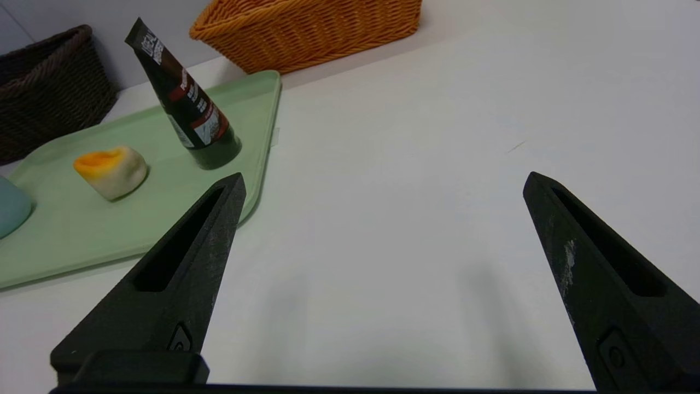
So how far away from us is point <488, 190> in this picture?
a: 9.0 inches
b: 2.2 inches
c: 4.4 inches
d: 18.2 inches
a
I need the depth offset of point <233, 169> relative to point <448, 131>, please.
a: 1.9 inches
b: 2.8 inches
a
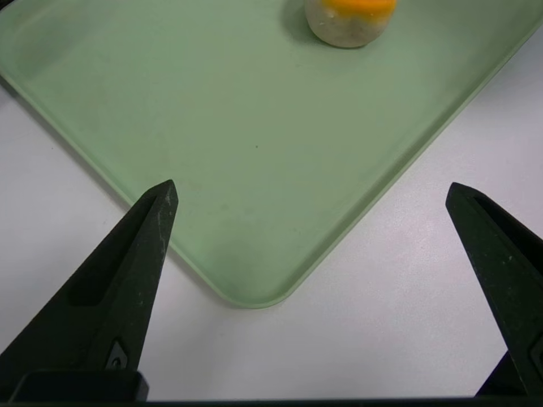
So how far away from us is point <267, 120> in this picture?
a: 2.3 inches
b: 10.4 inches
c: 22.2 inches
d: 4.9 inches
b
